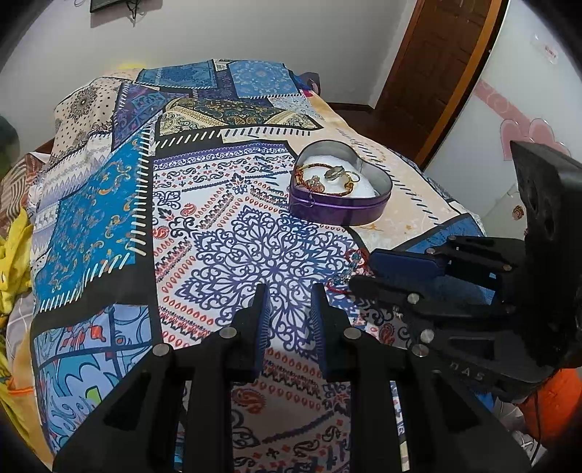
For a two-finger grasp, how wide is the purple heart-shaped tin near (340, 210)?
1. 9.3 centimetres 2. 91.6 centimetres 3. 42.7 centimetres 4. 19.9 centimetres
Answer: 1.
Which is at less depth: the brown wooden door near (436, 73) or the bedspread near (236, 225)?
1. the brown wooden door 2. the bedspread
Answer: 2.
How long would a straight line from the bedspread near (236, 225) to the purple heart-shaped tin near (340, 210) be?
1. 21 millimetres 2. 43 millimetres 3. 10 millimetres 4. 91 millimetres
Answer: 4.
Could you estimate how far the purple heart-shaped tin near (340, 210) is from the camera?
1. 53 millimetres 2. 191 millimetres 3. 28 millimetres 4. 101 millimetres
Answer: 2.
